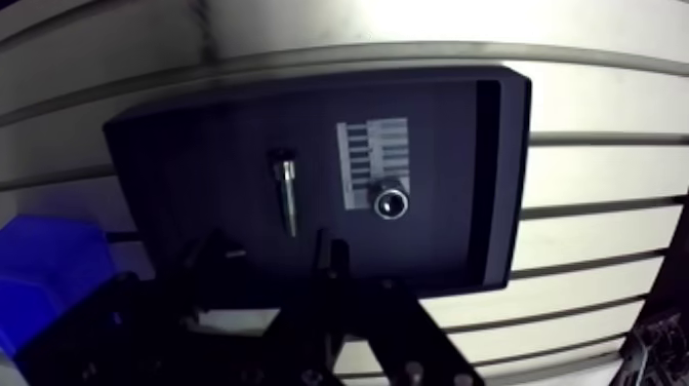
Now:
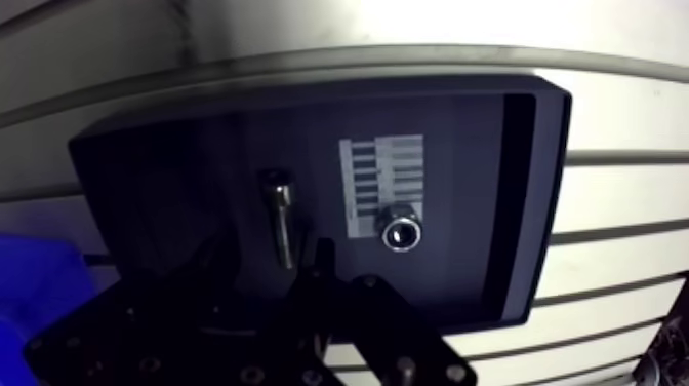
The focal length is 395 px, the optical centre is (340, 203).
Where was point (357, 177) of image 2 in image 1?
[352, 155]
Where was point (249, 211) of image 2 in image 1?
[260, 186]
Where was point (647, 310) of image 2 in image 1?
[627, 287]
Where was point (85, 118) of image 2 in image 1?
[116, 106]
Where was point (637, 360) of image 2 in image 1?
[622, 338]
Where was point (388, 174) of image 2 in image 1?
[378, 152]
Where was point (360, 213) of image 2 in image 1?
[355, 186]
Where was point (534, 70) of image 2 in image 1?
[503, 62]
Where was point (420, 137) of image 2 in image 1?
[405, 119]
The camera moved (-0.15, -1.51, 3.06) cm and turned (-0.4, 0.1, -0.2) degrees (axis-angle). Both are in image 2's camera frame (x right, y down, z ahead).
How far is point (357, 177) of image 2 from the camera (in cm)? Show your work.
In image 1: (352, 155)
Lens distortion: small
Corrected for the turn = (352, 155) rotated by (0.4, -0.1, 0.2) degrees = (351, 152)
Shift in y = 152 - 177 = -25 px
Pixels from centre = 152 - 203 = -51 px
Depth = (focal length × move down - pixels from centre × move ahead) / shift = (395 × (-1.51) - (-51) × 3.06) / (-25) = (-596.45 - (-156.06)) / (-25) = -440.39 / (-25) = 17.6 cm
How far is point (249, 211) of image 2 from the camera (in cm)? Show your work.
In image 1: (260, 186)
Lens distortion: small
Corrected for the turn = (260, 186) rotated by (0.4, -0.1, 0.2) degrees = (259, 183)
Shift in y = 183 - 211 = -28 px
Pixels from centre = 183 - 203 = -20 px
Depth = (focal length × move down - pixels from centre × move ahead) / shift = (395 × (-1.51) - (-20) × 3.06) / (-28) = (-596.45 - (-61.2)) / (-28) = -535.25 / (-28) = 19.1 cm
